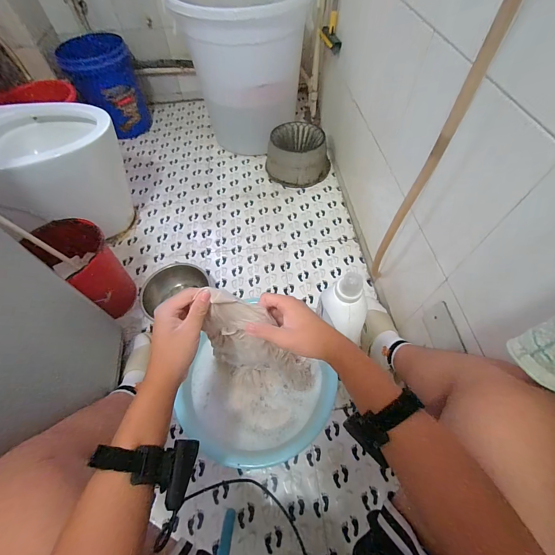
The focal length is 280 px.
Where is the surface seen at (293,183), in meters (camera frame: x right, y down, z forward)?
(0.070, -0.421, 1.248)

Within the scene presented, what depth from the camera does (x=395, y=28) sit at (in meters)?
0.639

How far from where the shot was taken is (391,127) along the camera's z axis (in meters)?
0.728

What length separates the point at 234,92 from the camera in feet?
4.050

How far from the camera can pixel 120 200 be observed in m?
1.069

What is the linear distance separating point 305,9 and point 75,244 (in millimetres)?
1125

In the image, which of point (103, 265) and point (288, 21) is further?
point (288, 21)

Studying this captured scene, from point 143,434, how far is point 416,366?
487 millimetres

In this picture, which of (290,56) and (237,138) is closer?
(290,56)

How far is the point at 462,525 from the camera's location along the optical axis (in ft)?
0.893

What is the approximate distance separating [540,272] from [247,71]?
1236 millimetres

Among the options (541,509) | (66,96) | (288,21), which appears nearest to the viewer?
(541,509)

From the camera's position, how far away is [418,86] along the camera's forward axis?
60.4 centimetres

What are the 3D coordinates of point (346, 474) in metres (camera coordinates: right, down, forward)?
(0.178, 0.505, 0.710)

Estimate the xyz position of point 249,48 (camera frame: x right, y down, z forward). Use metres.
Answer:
(-0.111, -0.892, 1.081)

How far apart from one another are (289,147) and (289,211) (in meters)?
0.315

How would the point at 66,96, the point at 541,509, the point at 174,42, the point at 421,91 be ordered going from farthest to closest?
1. the point at 174,42
2. the point at 66,96
3. the point at 421,91
4. the point at 541,509

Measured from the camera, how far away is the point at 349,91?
0.988 metres

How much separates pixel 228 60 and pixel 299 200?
62.3 cm

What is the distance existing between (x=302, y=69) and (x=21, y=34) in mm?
1229

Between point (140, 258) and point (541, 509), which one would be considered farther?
point (140, 258)

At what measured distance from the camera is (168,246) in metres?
1.118

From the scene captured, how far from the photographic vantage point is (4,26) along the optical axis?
113.0cm
